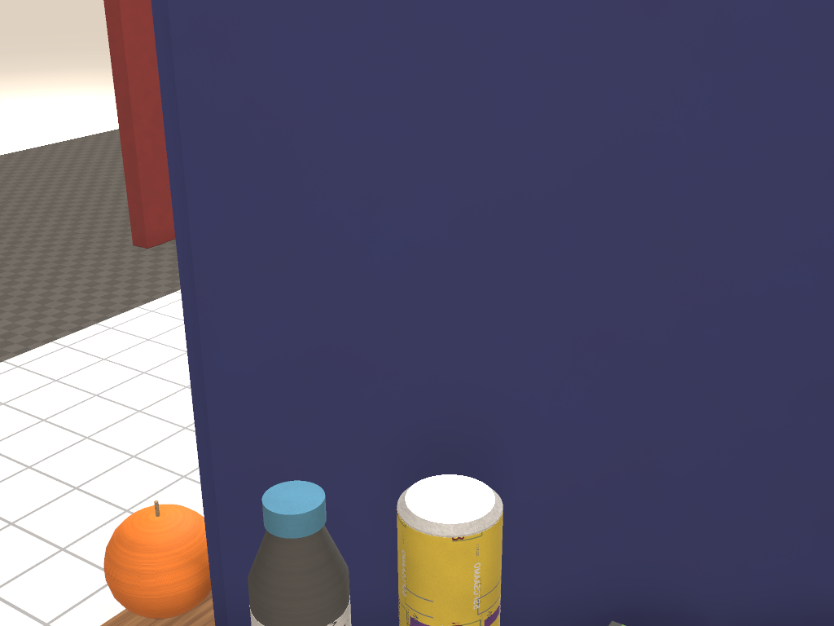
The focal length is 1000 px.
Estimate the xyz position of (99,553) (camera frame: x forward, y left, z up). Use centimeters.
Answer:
(68.7, 21.7, -16.4)

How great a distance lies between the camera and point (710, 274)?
51.3 centimetres

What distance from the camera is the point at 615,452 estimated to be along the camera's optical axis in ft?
1.813

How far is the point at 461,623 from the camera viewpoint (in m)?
0.497

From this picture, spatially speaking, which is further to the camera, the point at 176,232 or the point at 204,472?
the point at 204,472

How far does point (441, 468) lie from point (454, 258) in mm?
123

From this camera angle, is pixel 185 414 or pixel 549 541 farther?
pixel 185 414

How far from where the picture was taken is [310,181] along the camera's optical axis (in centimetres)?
49.8

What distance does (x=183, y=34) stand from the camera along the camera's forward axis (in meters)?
0.472

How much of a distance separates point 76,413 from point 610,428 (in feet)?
1.713

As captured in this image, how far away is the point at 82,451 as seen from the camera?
815mm

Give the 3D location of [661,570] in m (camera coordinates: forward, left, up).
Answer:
(0.581, -0.142, -0.149)

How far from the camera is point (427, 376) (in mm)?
537

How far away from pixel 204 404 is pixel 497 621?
7.64 inches

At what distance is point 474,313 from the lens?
52.3cm

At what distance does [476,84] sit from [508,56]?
0.77 inches

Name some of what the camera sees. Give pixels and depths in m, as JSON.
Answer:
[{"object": "bottle", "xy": [298, 562], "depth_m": 0.473}]
